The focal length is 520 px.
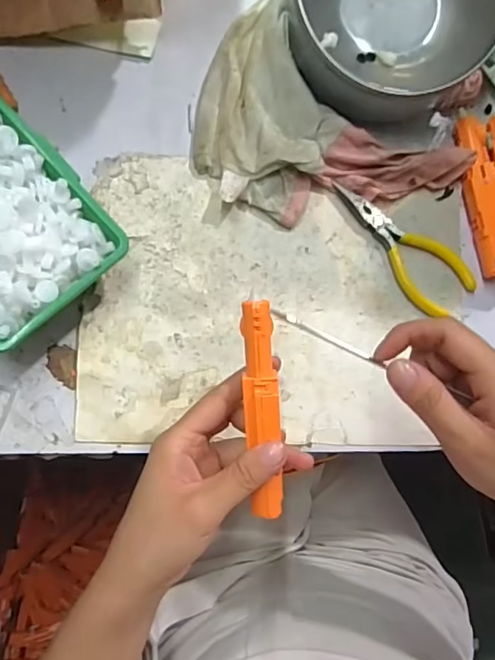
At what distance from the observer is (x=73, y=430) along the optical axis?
35.2cm

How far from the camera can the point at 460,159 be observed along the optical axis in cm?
39.8

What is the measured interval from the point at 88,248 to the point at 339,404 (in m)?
0.198

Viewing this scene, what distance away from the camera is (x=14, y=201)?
0.329m

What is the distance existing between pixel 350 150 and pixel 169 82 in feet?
0.470

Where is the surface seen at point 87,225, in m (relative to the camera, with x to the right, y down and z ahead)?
(-0.102, -0.064, 0.349)

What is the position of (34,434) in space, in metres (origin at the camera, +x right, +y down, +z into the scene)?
(-0.143, 0.073, 0.348)

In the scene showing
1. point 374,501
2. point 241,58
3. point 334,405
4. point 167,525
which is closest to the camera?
point 167,525

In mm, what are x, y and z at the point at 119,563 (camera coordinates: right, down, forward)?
(-67, 123, 260)

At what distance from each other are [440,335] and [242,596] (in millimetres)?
271

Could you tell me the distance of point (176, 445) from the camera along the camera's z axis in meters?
0.275

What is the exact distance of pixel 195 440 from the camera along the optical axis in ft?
0.914

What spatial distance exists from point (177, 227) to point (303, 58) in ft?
0.494

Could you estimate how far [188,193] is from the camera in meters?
0.399

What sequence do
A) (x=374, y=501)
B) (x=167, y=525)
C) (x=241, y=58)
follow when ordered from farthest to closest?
(x=374, y=501), (x=241, y=58), (x=167, y=525)

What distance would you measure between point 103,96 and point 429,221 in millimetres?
258

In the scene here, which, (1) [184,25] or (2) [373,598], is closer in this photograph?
(2) [373,598]

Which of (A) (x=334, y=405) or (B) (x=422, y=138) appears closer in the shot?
(A) (x=334, y=405)

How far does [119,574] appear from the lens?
0.845 feet

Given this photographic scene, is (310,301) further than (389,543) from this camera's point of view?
No

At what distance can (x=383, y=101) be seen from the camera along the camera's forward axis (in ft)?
1.320

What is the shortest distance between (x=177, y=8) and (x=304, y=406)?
0.310 meters

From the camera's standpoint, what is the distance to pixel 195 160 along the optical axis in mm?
400
